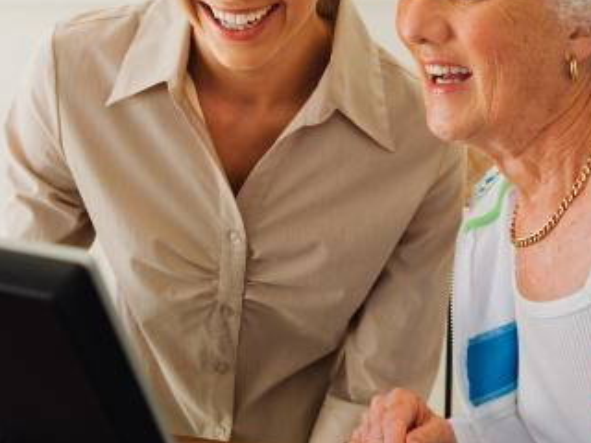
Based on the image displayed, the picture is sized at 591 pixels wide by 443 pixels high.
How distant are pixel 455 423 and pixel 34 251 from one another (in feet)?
2.62

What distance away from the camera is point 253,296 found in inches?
61.6

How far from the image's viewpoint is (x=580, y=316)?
1.14m

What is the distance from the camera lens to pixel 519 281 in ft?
4.07

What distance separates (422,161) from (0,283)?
107 cm

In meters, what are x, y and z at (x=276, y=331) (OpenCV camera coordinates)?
(-0.02, 0.13, 1.60)

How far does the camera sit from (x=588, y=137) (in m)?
1.21

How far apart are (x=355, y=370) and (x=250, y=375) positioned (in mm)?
136

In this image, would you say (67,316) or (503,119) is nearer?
(67,316)

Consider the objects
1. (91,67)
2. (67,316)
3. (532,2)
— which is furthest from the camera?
(91,67)

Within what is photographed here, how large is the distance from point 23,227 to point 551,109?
2.34 ft

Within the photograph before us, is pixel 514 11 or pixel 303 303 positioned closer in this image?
pixel 514 11

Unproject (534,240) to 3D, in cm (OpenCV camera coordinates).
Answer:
(22, 2, 123)

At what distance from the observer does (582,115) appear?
1.21m

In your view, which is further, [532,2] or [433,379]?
[433,379]

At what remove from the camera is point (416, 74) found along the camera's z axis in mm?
1668

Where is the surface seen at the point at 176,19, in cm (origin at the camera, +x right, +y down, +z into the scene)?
(-14, -23, 156)

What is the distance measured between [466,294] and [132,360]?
79cm

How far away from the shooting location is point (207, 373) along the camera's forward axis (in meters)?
1.60

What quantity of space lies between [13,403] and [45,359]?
43 millimetres

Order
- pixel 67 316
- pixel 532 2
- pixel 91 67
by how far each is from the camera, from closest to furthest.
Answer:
pixel 67 316, pixel 532 2, pixel 91 67

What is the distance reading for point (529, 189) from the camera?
4.15 feet

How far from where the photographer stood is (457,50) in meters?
1.20
